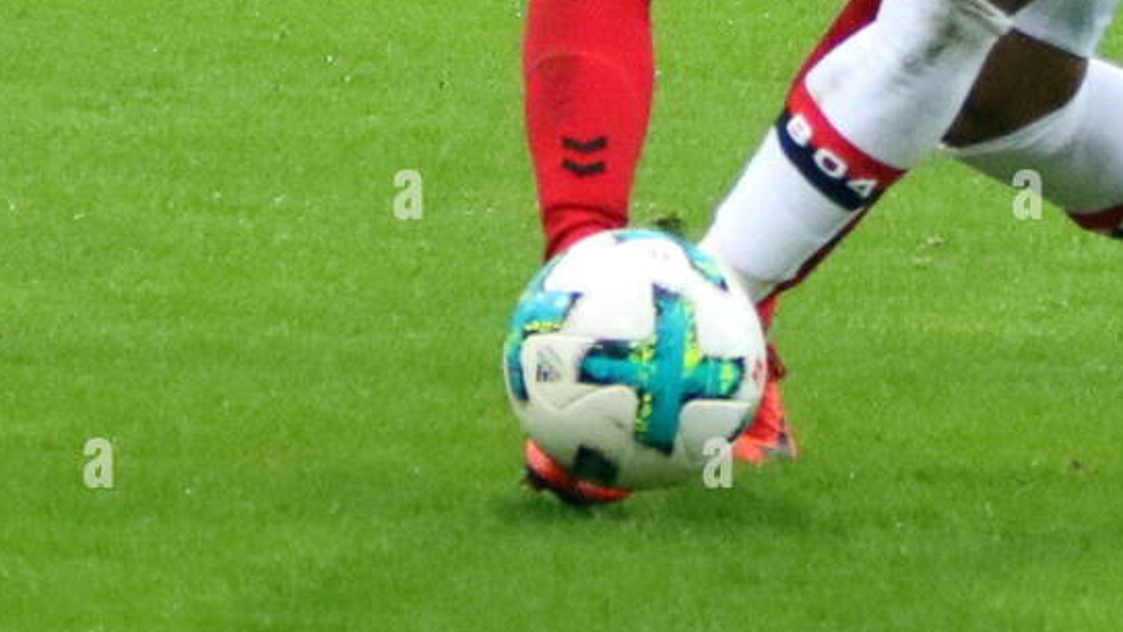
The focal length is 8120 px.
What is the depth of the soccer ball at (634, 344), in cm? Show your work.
Endpoints: (634, 228), (634, 491)
True size ≈ 27.7 cm
Apparent size = 491 - 228 = 263 px
Depth = focal length · true size / apparent size = 8120 · 27.7 / 263 = 855.2 cm
